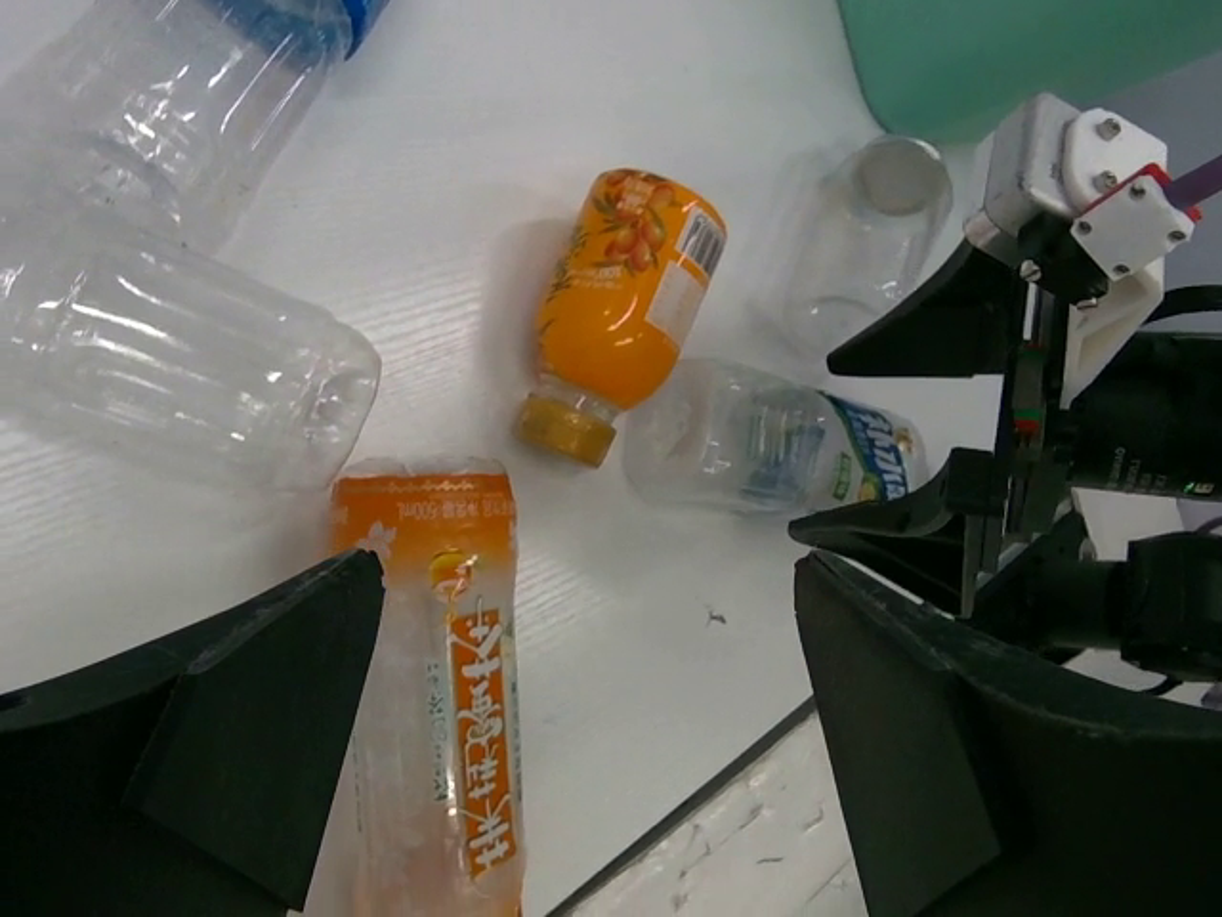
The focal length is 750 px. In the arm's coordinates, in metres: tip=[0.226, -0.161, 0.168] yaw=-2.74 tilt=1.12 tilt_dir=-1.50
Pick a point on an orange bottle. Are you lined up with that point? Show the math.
Orange bottle: pixel (634, 276)
Where the gripper would land, going straight down: (414, 557)
Error right in the picture ≈ 0.082 m
Error up in the picture ≈ 0.110 m
Picture right, in the arm's axes = (cos(yaw), sin(yaw)) = (cos(-2.74), sin(-2.74)) = (-0.920, -0.391)
Picture up, in the arm's axes = (-sin(yaw), cos(yaw)) = (0.391, -0.920)
Move = error right × picture right + error up × picture up = 0.082 × (-0.920, -0.391) + 0.110 × (0.391, -0.920) = (-0.032, -0.133) m
Target = tip + move = (0.226, -0.161) + (-0.032, -0.133) = (0.194, -0.294) m
Length of the move = √((-0.032)² + (-0.133)²) = 0.137 m
Lined up (within 0.02 m)? 0.137 ≥ 0.02, so no
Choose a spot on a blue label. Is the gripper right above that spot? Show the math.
Blue label: pixel (871, 430)
Where the gripper would land, going straight down: (414, 557)
Error right in the picture ≈ 0.228 m
Error up in the picture ≈ 0.063 m
Picture right, in the arm's axes = (cos(yaw), sin(yaw)) = (cos(-2.74), sin(-2.74)) = (-0.920, -0.391)
Picture up, in the arm's axes = (-sin(yaw), cos(yaw)) = (0.391, -0.920)
Move = error right × picture right + error up × picture up = 0.228 × (-0.920, -0.391) + 0.063 × (0.391, -0.920) = (-0.185, -0.147) m
Target = tip + move = (0.226, -0.161) + (-0.185, -0.147) = (0.041, -0.308) m
Length of the move = √((-0.185)² + (-0.147)²) = 0.236 m
Lined up (within 0.02 m)? 0.236 ≥ 0.02, so no
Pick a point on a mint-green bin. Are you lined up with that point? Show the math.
Mint-green bin: pixel (948, 67)
Where the gripper would land, going straight down: (414, 557)
Error right in the picture ≈ 0.317 m
Error up in the picture ≈ 0.293 m
Picture right, in the arm's axes = (cos(yaw), sin(yaw)) = (cos(-2.74), sin(-2.74)) = (-0.920, -0.391)
Picture up, in the arm's axes = (-sin(yaw), cos(yaw)) = (0.391, -0.920)
Move = error right × picture right + error up × picture up = 0.317 × (-0.920, -0.391) + 0.293 × (0.391, -0.920) = (-0.177, -0.394) m
Target = tip + move = (0.226, -0.161) + (-0.177, -0.394) = (0.049, -0.555) m
Length of the move = √((-0.177)² + (-0.394)²) = 0.432 m
Lined up (within 0.02 m)? 0.432 ≥ 0.02, so no
